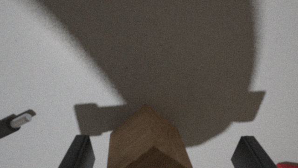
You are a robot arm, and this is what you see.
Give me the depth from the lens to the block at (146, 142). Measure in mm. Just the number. 84
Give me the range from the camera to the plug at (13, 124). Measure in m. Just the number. 0.097
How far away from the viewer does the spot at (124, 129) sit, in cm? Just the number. 10.8
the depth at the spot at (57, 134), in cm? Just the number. 11.3
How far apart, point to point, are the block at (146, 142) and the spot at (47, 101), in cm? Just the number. 6.6
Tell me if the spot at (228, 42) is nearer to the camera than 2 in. no
